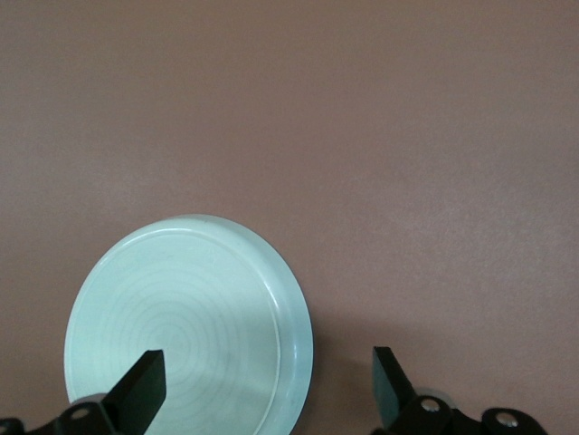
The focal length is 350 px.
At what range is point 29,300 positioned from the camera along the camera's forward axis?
11.17 inches

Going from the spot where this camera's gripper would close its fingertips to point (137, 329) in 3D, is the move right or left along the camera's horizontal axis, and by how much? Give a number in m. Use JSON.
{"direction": "left", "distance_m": 0.092}

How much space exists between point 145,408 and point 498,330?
0.186 metres

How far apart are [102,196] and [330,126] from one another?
189 millimetres

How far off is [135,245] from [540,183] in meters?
0.257

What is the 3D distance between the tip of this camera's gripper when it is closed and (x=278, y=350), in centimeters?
4.1

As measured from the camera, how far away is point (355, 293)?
0.221 m

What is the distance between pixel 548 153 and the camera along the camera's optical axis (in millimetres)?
206

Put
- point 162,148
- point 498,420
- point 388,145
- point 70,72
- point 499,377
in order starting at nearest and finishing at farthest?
1. point 498,420
2. point 499,377
3. point 388,145
4. point 162,148
5. point 70,72

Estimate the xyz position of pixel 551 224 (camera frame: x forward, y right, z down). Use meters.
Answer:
(0.200, 0.149, 0.002)

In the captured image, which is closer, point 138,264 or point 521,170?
point 521,170

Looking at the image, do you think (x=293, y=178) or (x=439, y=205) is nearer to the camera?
(x=439, y=205)

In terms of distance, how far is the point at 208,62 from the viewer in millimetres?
276

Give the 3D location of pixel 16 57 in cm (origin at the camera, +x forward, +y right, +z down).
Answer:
(32.9, -26.0, -15.5)

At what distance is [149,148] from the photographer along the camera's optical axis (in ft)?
0.908

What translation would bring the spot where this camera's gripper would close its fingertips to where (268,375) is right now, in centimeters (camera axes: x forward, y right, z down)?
(3.9, -0.4, 2.7)

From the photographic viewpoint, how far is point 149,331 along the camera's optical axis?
0.227 metres

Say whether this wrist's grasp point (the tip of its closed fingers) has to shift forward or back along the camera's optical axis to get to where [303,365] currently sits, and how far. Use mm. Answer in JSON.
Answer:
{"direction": "forward", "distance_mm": 42}

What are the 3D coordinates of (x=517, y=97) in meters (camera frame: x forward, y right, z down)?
(0.215, 0.139, -0.077)

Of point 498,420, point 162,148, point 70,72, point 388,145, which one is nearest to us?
point 498,420

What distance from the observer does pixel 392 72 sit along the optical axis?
237mm

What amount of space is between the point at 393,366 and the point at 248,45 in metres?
0.245

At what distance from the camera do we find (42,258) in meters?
0.287

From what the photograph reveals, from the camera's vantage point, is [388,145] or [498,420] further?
[388,145]

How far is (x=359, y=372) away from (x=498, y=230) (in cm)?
11.9

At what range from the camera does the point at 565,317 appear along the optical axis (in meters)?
0.192

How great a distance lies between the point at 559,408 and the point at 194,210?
252 mm
